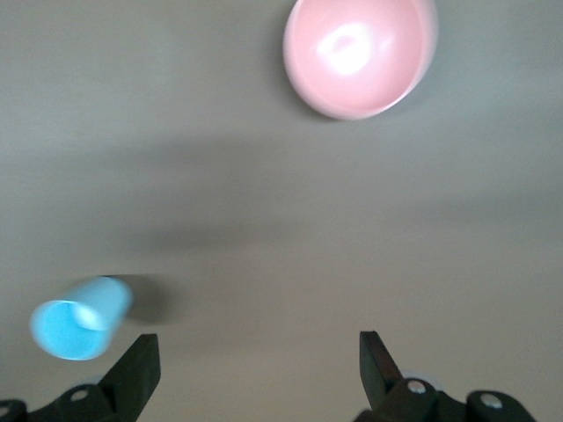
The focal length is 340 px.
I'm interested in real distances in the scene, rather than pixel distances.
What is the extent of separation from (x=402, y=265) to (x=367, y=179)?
0.124 metres

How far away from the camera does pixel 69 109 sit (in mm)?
397

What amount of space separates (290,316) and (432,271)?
0.196 metres

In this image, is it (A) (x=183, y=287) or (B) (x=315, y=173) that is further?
(A) (x=183, y=287)

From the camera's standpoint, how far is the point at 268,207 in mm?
423

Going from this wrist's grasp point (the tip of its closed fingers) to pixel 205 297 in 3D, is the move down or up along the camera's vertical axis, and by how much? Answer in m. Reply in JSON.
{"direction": "down", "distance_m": 0.056}

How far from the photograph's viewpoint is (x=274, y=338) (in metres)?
0.475

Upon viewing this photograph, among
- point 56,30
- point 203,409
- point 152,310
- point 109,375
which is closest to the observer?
point 109,375

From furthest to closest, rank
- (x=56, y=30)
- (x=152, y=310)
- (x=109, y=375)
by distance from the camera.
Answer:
(x=152, y=310), (x=56, y=30), (x=109, y=375)

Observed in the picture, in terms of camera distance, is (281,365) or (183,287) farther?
(281,365)

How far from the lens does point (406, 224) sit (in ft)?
1.392

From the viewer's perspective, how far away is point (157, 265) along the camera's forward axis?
17.66 inches

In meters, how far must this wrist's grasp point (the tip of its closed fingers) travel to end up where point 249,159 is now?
0.275

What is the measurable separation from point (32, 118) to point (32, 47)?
0.256 feet

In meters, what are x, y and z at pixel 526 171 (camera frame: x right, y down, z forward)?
(0.290, -0.048, 0.402)

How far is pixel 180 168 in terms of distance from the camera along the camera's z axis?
0.413 meters

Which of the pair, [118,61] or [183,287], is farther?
[183,287]

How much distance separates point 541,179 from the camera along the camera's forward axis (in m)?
0.404

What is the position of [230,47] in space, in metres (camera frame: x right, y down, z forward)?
(-0.058, -0.183, 0.374)

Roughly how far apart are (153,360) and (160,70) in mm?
339

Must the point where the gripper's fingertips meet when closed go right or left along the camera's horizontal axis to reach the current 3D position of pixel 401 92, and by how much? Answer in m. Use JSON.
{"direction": "right", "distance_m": 0.127}

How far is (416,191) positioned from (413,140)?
0.062 m

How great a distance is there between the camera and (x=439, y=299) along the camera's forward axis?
45.1 centimetres

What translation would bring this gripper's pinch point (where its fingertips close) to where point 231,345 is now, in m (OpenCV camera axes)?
(-0.063, 0.130, 0.317)

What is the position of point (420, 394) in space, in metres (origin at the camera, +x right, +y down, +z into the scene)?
(0.040, 0.054, 0.099)

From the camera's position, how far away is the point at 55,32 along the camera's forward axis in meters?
0.375

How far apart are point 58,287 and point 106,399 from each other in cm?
44.0
